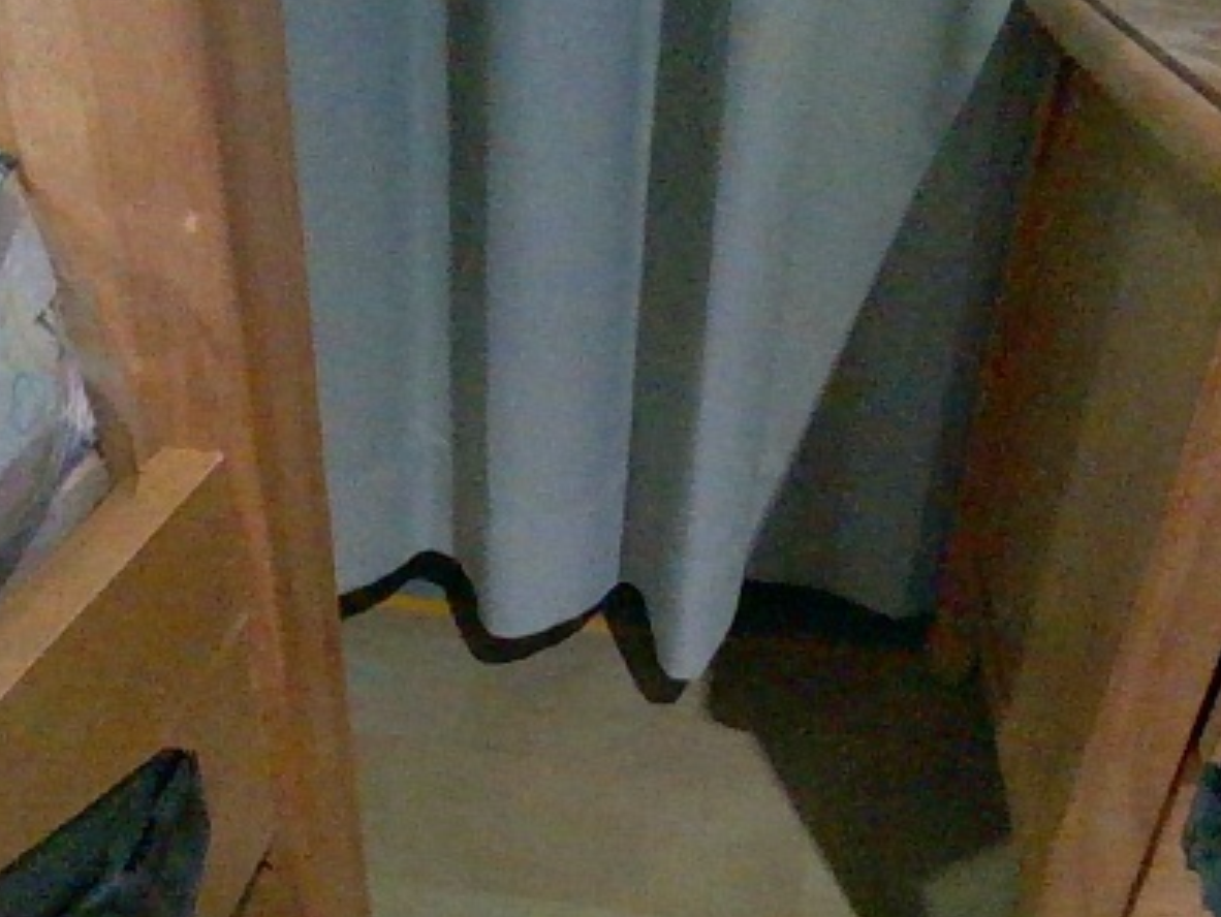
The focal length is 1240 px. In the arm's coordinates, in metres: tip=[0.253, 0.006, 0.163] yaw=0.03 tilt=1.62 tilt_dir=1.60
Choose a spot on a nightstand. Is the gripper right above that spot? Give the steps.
Nightstand: pixel (1203, 91)
Where the gripper would land: below the image
Offset right in the image ≈ 0.193 m
Offset up in the image ≈ 0.339 m
Image right, in the arm's axes = (cos(yaw), sin(yaw)) = (cos(0.03), sin(0.03)) = (1.000, 0.030)
Image up, in the arm's axes = (-sin(yaw), cos(yaw)) = (-0.030, 1.000)
Move = offset right × image right + offset up × image up = 0.193 × (1.000, 0.030) + 0.339 × (-0.030, 1.000) = (0.183, 0.345) m
New position = tip + move = (0.253, 0.006) + (0.183, 0.345) = (0.436, 0.351) m
Length of the move = √(0.183² + 0.345²) = 0.391 m
Lined up (within 0.02 m)? 0.391 ≥ 0.02, so no
